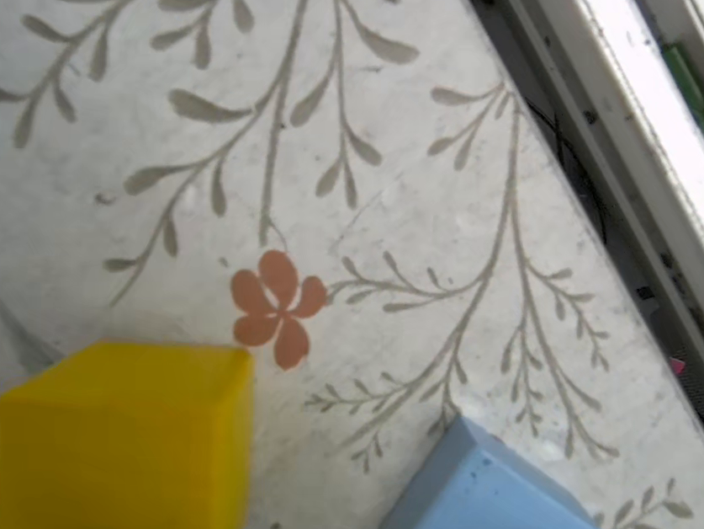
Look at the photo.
Give the 3D distance separating the yellow cube at <123, 488> and the flowered mat at <60, 120>. Give it in cm. Roughly is fine. Reply in plain English.

In the real scene, the yellow cube at <123, 488> and the flowered mat at <60, 120> are separated by 6 cm, point to point.

The yellow cube at <123, 488>: more than 10 cm from the lens or not?

No.

Range to the flowered mat at <60, 120> (cm)? Roughly is fine. Reply in plain English.

The flowered mat at <60, 120> lies at roughly 10 cm from the camera.

Say the depth of the point at <389, 371>. Give it in cm. Roughly is fine. Reply in plain English.

The camera depth at the point at <389, 371> is 11 cm.

Please report the distance between the lens and the point at <370, 199>. Give it in cm. Roughly is fine. Reply in plain English.

The camera depth at the point at <370, 199> is 10 cm.

Distance from camera to the point at <272, 483>: does it exceed 8.5 cm?

Yes.

What's the distance from my viewpoint to the point at <333, 272> (cm)? Roughly is fine. Reply in plain English.

In this image, the depth of the point at <333, 272> is roughly 11 cm.

